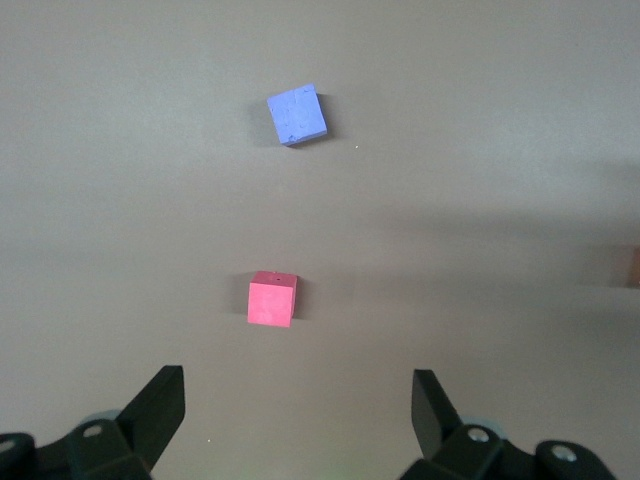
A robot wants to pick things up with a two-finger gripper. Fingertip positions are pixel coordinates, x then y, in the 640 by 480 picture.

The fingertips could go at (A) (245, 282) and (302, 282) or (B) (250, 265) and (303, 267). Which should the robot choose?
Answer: A

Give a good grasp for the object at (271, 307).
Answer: [[246, 294], [300, 300]]

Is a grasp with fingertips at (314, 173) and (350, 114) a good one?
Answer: No

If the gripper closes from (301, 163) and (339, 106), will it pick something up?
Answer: No

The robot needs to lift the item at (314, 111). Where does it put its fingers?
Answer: [[269, 127], [328, 107]]

